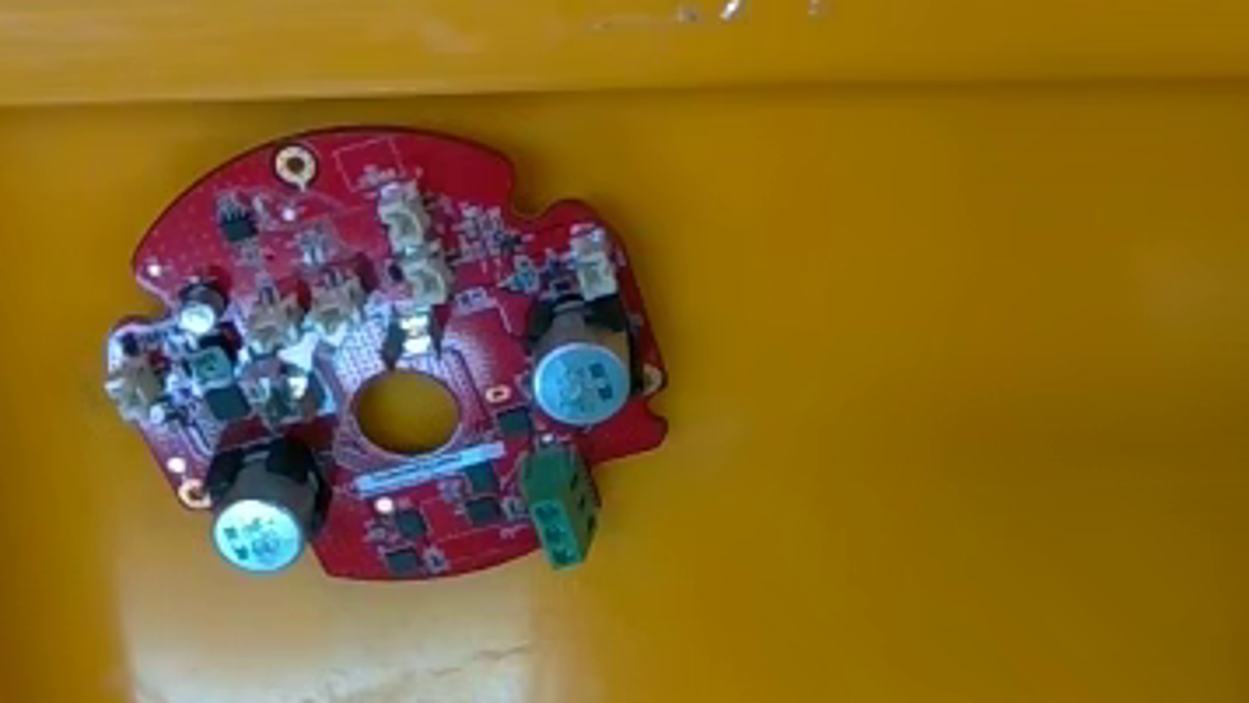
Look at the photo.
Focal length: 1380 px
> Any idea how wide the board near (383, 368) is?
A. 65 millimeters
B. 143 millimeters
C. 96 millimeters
C
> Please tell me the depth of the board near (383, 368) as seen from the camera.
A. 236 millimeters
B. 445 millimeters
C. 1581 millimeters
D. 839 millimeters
A
